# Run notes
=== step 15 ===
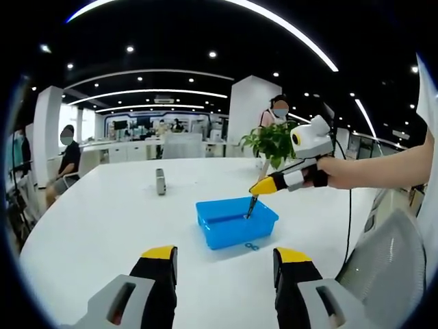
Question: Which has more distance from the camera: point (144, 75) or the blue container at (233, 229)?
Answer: Point (144, 75).

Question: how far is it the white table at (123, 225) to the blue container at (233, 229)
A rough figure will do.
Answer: 28 cm.

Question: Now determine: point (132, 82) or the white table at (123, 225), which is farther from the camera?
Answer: Point (132, 82).

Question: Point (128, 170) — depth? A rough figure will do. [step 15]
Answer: 73 cm.

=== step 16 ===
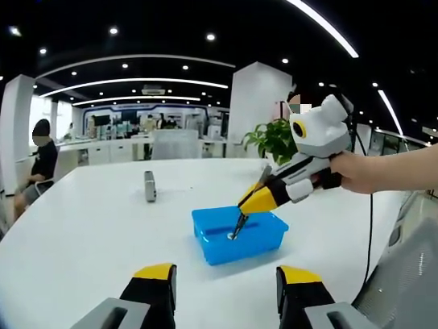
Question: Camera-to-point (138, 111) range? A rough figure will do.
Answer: 477 cm.

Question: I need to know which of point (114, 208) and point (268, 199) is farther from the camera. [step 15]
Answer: Point (268, 199).

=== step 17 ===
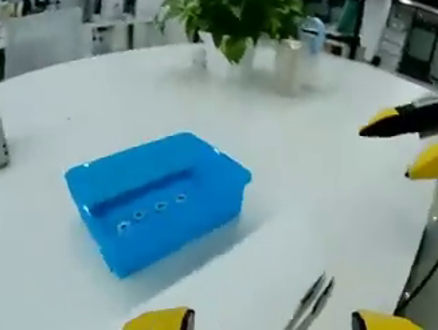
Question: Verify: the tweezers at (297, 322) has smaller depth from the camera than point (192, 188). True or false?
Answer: True.

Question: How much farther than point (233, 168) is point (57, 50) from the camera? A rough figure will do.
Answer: 101 cm.

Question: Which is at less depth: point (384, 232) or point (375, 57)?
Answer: Point (384, 232).

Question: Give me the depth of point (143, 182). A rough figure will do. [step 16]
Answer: 65 cm.

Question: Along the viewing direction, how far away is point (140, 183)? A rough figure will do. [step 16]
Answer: 64 cm.

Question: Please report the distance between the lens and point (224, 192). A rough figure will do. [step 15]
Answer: 56 cm.

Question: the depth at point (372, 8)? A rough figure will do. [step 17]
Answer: 432 cm.

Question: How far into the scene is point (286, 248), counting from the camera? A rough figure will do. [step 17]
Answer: 28 cm.

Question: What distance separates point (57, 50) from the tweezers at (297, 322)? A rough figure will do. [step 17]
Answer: 168 cm.

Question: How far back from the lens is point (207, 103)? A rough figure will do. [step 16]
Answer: 514 cm.

